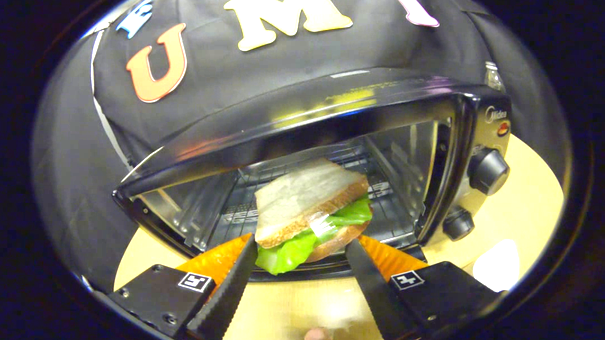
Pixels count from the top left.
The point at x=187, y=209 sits 20.5 cm from the camera.
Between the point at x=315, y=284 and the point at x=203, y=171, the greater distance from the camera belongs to the point at x=315, y=284.
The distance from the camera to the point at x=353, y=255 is 12.0 cm.
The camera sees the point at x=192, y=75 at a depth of 36.4 cm.
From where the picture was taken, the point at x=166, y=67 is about 32.0 cm away.
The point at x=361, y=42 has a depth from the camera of 34.4 cm.
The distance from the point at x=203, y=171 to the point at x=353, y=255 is 12.5 cm.
